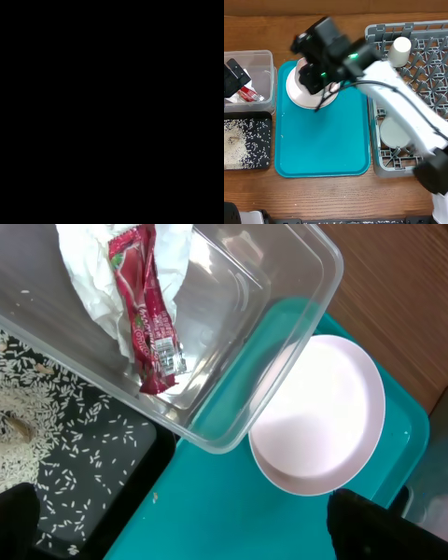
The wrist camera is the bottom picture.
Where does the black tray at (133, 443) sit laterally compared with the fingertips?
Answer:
5.3 cm to the left
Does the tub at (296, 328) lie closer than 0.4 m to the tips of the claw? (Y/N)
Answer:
Y
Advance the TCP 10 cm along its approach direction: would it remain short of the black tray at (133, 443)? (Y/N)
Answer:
Y
